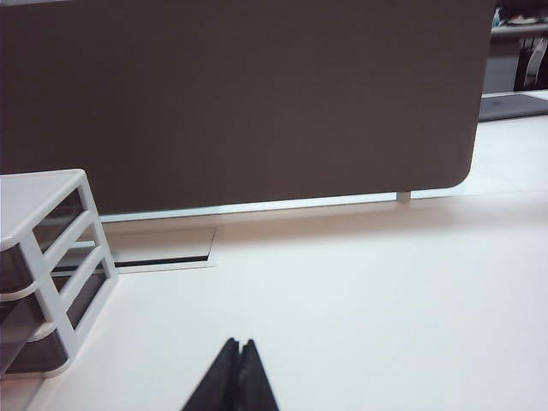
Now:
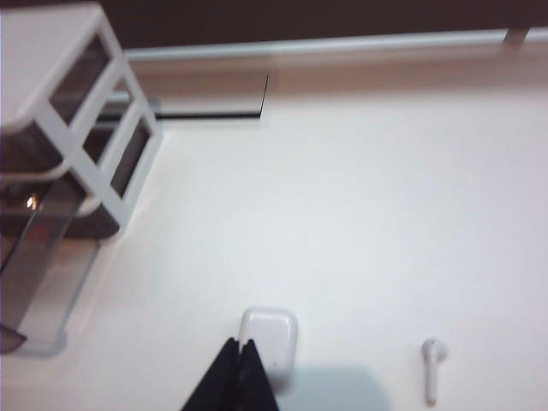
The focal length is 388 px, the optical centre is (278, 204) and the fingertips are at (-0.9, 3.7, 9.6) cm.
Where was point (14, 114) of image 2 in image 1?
[3, 237]
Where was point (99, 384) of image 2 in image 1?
out of view
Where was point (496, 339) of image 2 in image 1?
out of view
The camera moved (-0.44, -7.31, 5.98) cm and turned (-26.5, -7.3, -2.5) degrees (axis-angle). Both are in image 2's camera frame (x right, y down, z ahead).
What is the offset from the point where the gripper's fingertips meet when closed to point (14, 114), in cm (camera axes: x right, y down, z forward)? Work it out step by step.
In image 1: (3, 237)
Lens distortion: small
Without the rotation = (3, 237) rotated by (26.5, 7.3, 2.5) degrees = (58, 43)
Parallax in y = 43 - 114 = -71 px
Pixels from centre = 43 - 204 = -161 px
Depth = (focal length × move down - pixels from centre × move ahead) / parallax = (388 × (-7.31) - (-161) × 5.98) / (-71) = (-2836.28 - (-962.78)) / (-71) = -1873.5 / (-71) = 26.4 cm
Right of the camera = (x - centre x) × depth / focal length = (14 - 278) × 26.4 / 388 = -18.0 cm
Down from the camera = (y - centre y) × depth / focal length = (114 - 204) × 26.4 / 388 = -6.1 cm
Offset = (right, down, depth) - fingertips = (-18.0, -6.1, 26.4) - (-0.9, 3.7, 9.6) = (-17.1, -9.8, 16.8) cm
Is that point where the fingertips would close? no
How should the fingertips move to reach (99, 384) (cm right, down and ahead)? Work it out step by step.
In image 1: out of view, so can't triangulate
Depth ≈ 30.1 cm
Right of the camera ≈ -13.8 cm
Down from the camera ≈ 13.8 cm
Offset = (right, down, depth) - fingertips = (-13.8, 13.8, 30.1) - (-0.9, 3.7, 9.6) = (-12.9, 10.1, 20.5) cm
Is that point where the fingertips would close? no
